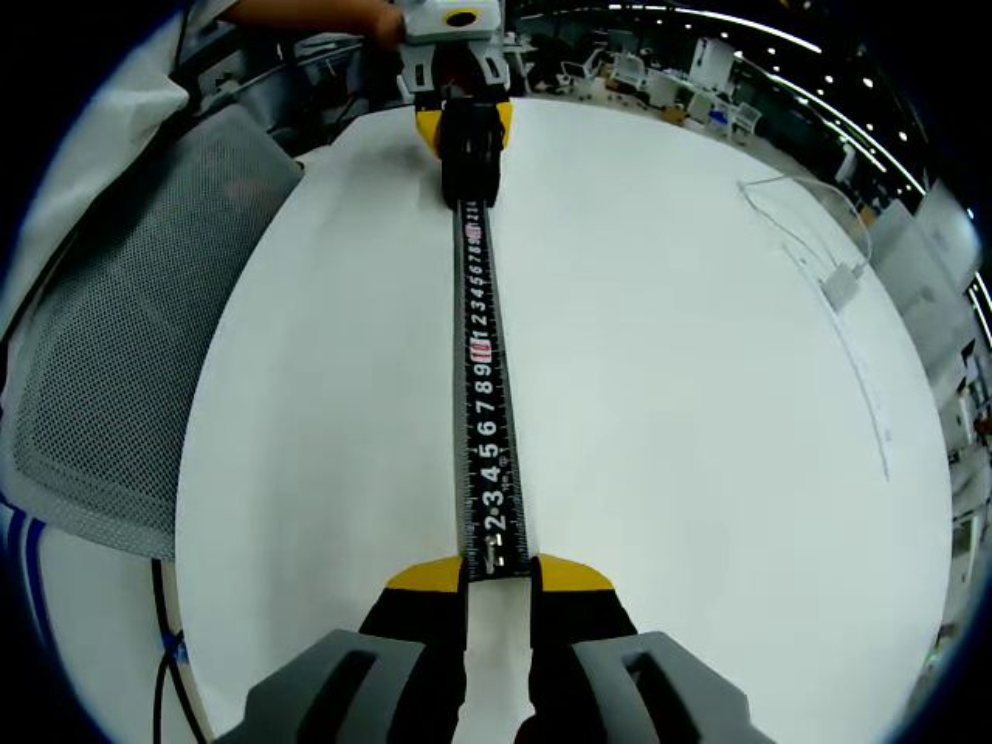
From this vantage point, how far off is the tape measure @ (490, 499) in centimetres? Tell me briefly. About 12.7 cm.
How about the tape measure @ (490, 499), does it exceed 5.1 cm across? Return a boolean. false
